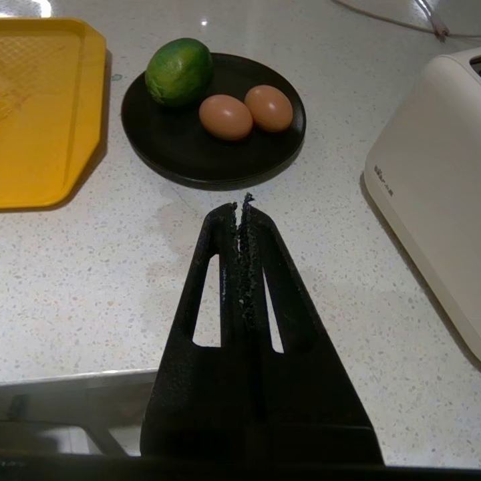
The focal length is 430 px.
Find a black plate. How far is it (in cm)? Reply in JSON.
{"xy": [204, 162], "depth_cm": 45.2}
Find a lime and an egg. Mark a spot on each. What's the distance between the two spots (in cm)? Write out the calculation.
Lime: pixel (180, 67), depth ≈ 44.1 cm
Egg: pixel (224, 114), depth ≈ 44.0 cm
Gap across the image ≈ 6.6 cm
Depth gap = 44.1 - 44.0 = 0.1 cm
Total distance = √(gap across the image² + depth gap²) = √(6.6² + 0.1²) = 6.6 cm
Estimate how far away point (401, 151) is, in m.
0.37
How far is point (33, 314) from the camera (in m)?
0.37
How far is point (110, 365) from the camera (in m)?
0.35
